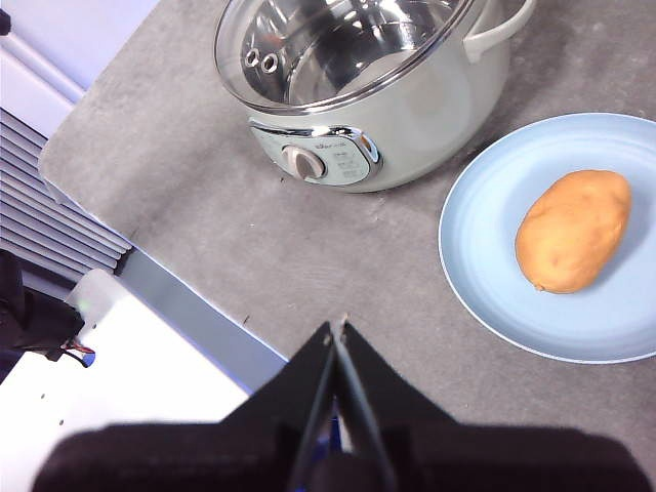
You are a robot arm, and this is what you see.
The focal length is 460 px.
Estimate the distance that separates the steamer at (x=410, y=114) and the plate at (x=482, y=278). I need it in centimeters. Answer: approximately 14.1 centimeters
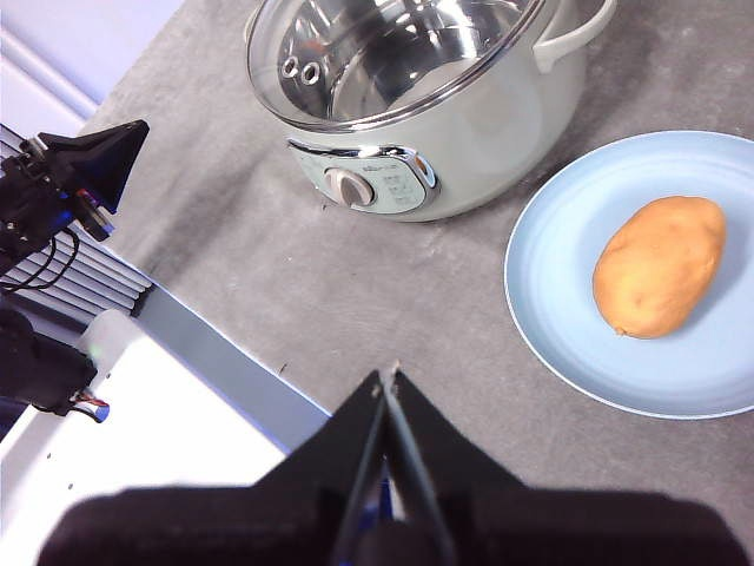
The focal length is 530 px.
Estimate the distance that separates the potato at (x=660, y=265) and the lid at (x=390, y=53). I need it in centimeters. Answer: approximately 32.5 centimeters
